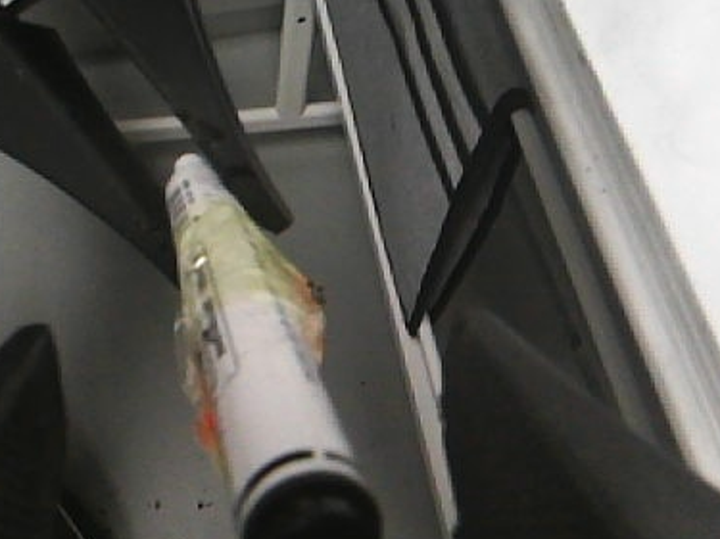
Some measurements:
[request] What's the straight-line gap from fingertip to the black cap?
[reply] 3.4 cm
